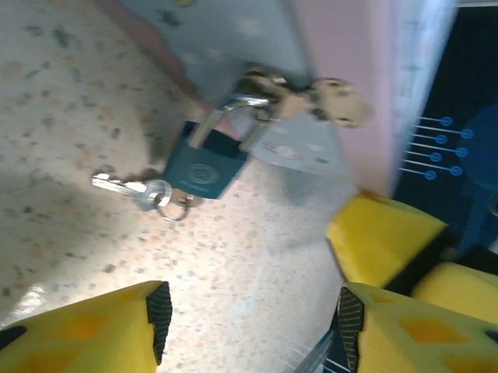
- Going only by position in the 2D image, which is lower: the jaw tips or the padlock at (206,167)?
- the jaw tips
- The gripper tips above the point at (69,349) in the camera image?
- yes
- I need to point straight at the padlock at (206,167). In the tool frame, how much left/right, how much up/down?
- left: 1.7 centimetres, then up: 2.9 centimetres
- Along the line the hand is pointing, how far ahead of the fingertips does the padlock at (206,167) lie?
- approx. 3.2 centimetres
